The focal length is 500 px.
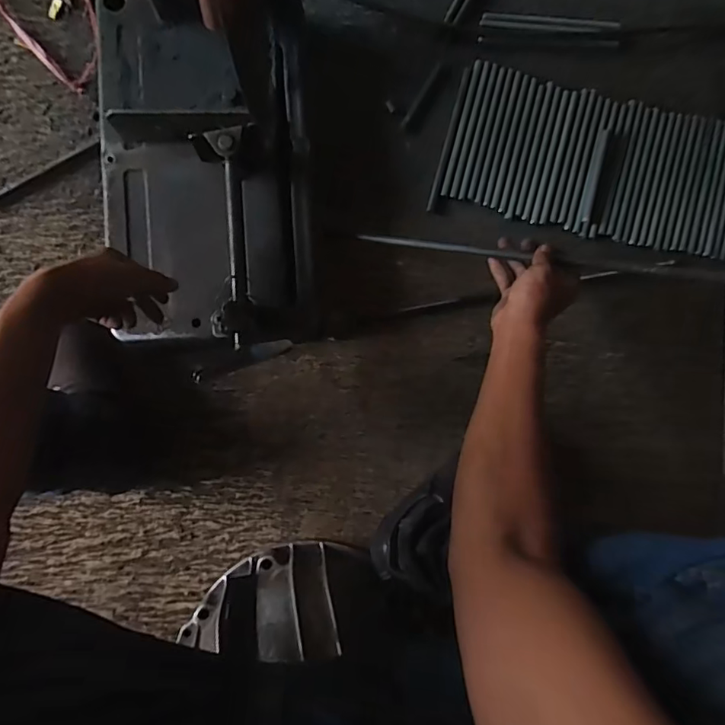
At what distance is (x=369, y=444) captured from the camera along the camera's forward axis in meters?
0.692

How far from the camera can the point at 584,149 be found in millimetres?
708

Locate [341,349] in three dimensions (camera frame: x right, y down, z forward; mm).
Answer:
(-29, -18, 693)

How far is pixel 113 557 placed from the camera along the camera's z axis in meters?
0.660

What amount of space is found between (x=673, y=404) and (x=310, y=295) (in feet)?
1.732

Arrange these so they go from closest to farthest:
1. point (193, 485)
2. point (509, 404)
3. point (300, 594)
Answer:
point (509, 404) < point (300, 594) < point (193, 485)

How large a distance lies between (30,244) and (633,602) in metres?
0.783

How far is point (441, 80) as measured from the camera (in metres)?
0.710

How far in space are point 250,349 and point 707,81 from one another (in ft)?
2.519

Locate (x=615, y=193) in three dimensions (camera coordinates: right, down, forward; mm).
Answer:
(363, -243, 718)

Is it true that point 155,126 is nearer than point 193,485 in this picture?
Yes

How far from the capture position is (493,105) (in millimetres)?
717

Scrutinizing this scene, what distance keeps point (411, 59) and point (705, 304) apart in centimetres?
54.3

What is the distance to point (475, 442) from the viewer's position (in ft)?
1.440

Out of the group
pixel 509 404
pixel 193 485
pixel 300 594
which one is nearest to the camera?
pixel 509 404

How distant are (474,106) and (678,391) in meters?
0.498

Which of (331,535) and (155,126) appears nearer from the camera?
(155,126)

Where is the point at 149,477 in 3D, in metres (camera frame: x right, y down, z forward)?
(-0.279, 0.150, 0.657)

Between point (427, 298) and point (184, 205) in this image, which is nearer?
point (184, 205)

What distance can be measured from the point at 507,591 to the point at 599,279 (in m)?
0.540

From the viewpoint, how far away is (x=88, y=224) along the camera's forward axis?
2.243 feet

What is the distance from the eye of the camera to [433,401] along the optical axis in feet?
2.282

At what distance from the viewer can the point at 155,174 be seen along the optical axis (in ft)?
2.041
